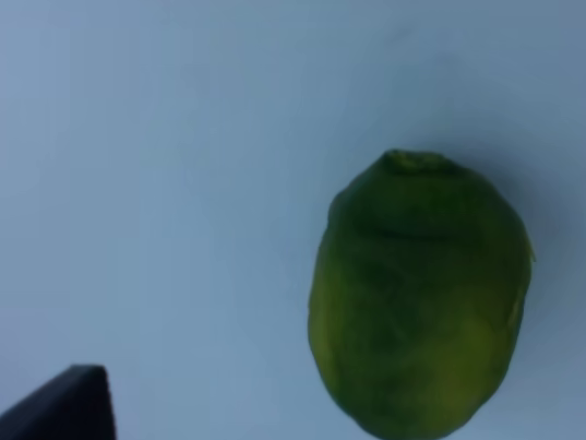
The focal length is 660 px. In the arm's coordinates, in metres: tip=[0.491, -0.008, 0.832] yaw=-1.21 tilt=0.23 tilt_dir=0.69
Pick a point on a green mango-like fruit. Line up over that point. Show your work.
Green mango-like fruit: at (420, 281)
Spot straight below the gripper: (379, 314)
Gap right in the image ≈ 0.009 m
Gap up in the image ≈ 0.008 m
Image right, in the arm's axes = (cos(yaw), sin(yaw)) = (cos(-1.21), sin(-1.21)) = (0.353, -0.936)
Image up, in the arm's axes = (-sin(yaw), cos(yaw)) = (0.936, 0.353)
Move = gap right × image right + gap up × image up = 0.009 × (0.353, -0.936) + 0.008 × (0.936, 0.353) = (0.011, -0.006) m
Goal = tip + move = (0.491, -0.008) + (0.011, -0.006) = (0.502, -0.014) m
Length of the move = √(0.011² + (-0.006)²) = 0.013 m
Lined up to begin with (within 0.02 m)? 0.013 < 0.02, so yes
